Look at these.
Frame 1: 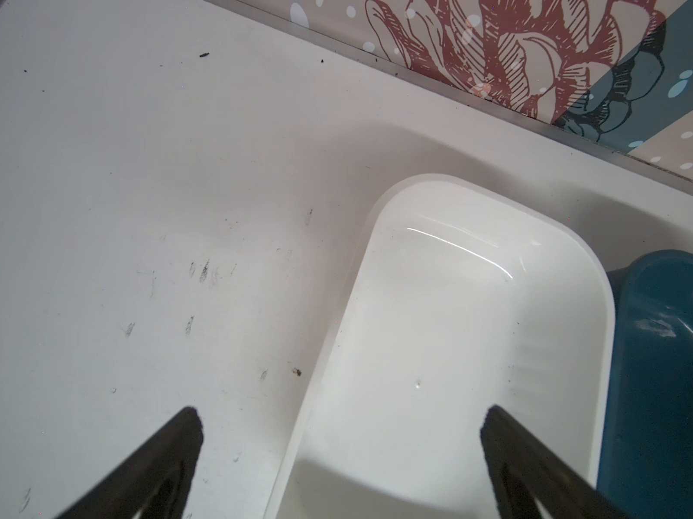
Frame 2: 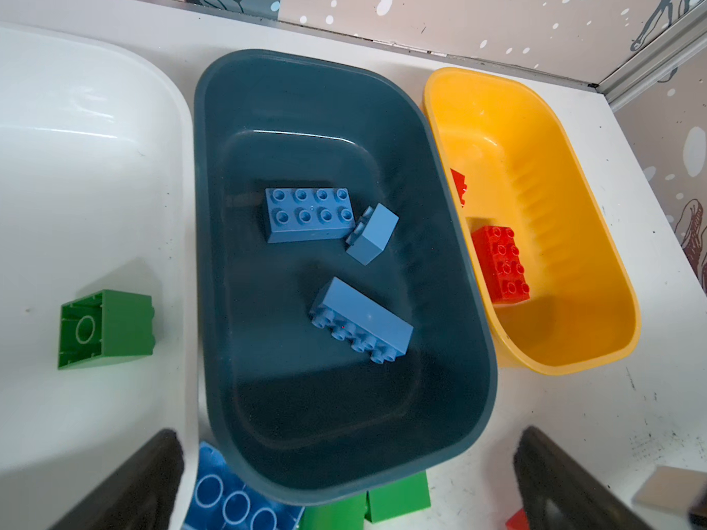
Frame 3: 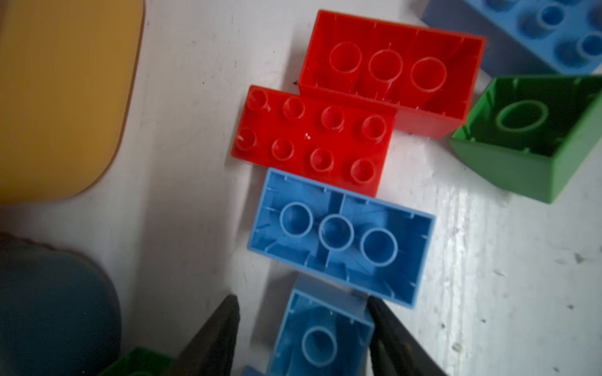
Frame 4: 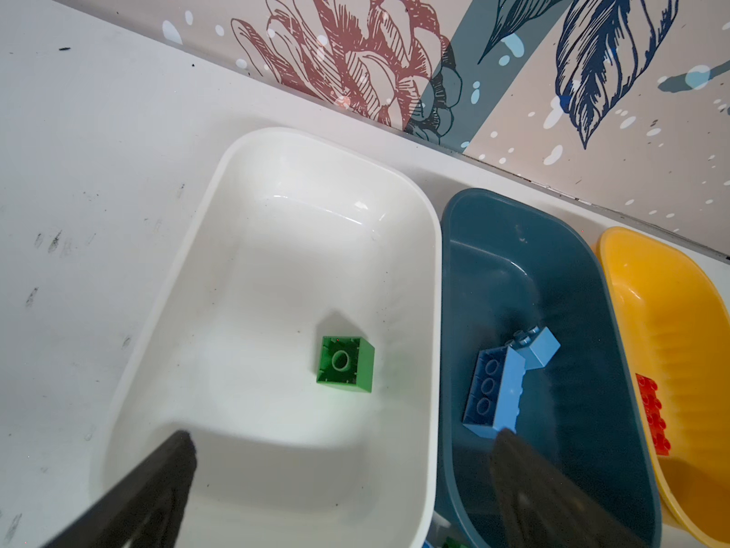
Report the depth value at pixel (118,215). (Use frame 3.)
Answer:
119 mm
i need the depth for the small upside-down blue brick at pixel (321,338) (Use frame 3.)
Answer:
84 mm
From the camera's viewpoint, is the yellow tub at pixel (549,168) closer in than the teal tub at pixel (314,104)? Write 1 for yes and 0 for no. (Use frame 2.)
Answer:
0
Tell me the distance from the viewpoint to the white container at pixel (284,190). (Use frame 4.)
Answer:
260 mm
